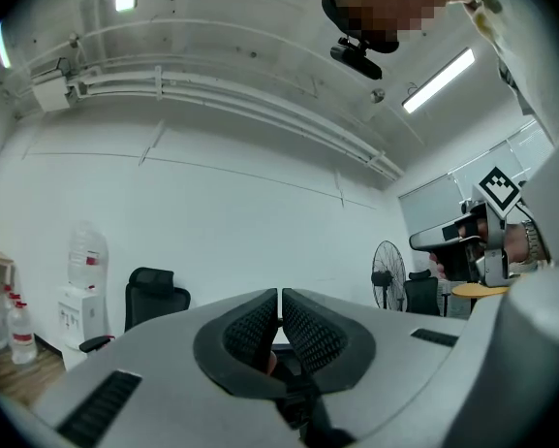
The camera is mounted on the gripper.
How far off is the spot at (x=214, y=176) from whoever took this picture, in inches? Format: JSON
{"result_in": 60.8}
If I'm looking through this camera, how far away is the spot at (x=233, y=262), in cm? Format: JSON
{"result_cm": 135.6}
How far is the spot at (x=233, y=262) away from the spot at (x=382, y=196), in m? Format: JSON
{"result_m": 3.409}
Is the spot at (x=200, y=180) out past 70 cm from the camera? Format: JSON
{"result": true}
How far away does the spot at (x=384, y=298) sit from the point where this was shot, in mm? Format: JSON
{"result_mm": 1480}
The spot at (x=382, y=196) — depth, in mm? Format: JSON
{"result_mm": 3017}
